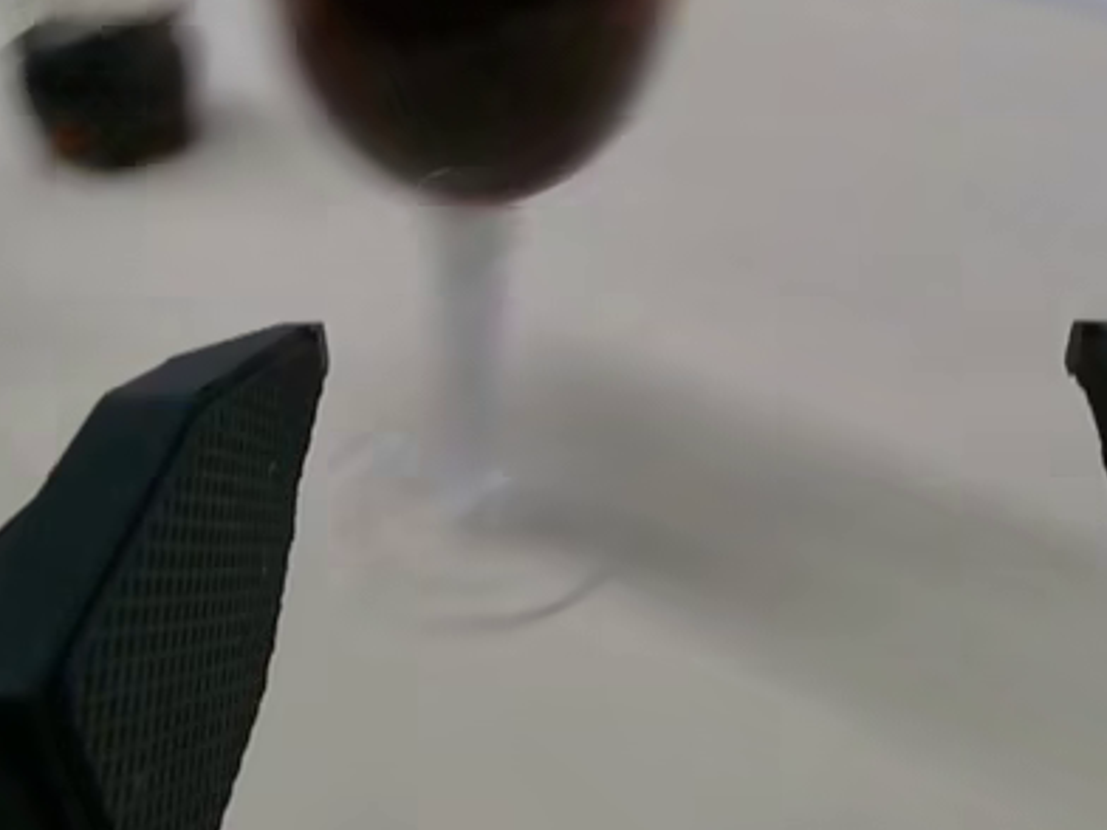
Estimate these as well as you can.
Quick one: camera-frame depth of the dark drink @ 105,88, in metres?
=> 0.34m
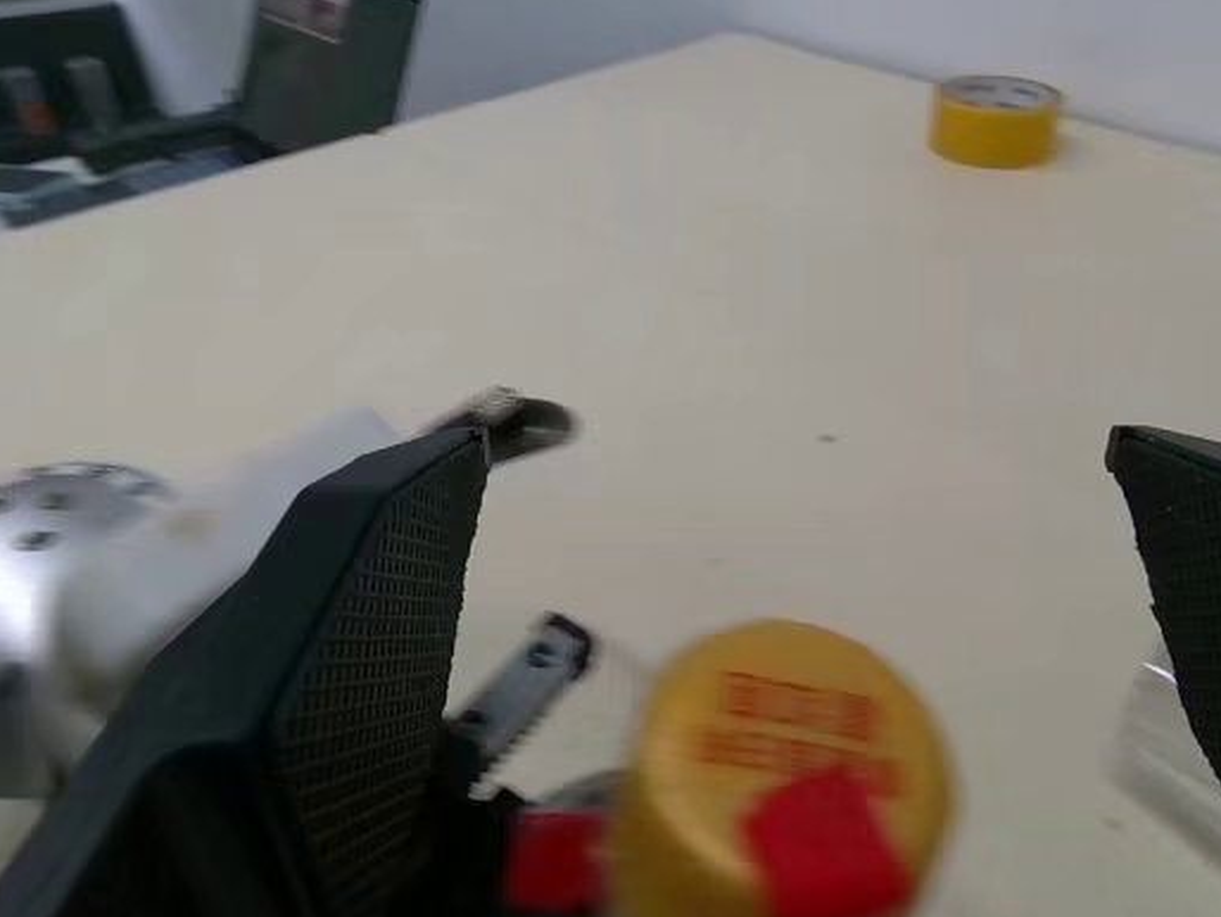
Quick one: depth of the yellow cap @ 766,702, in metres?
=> 0.11m
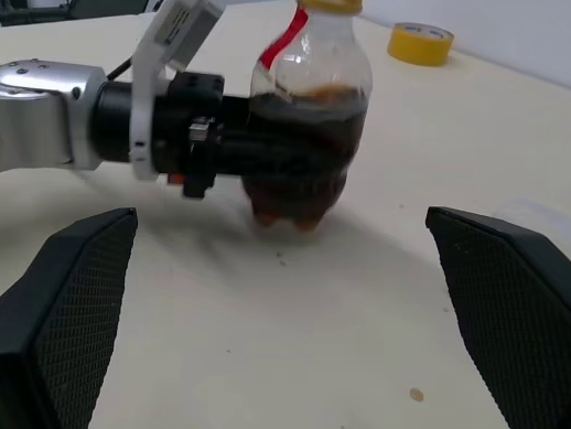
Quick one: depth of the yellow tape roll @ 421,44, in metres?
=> 0.58m
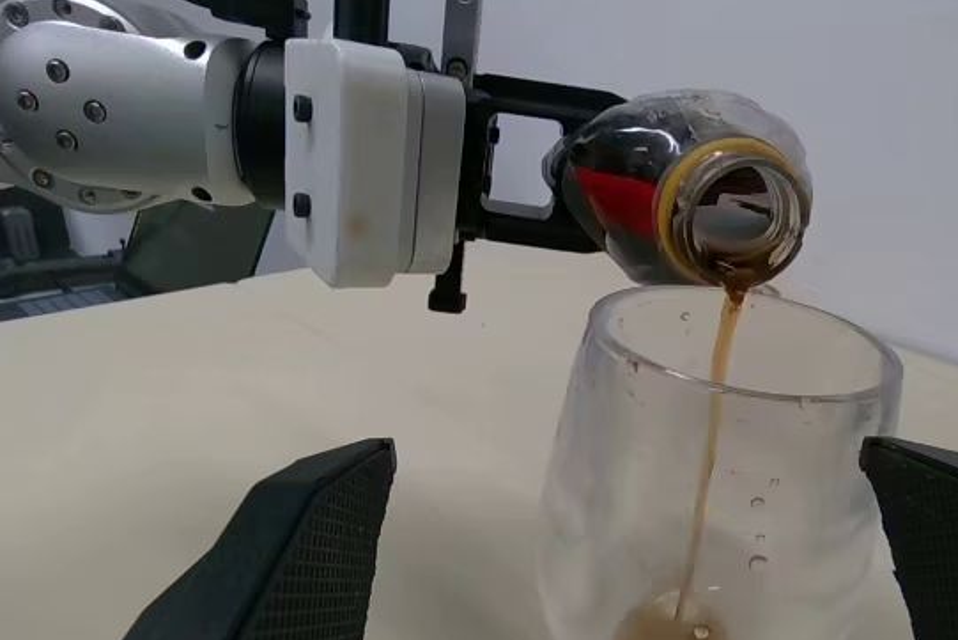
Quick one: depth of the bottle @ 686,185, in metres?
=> 0.14m
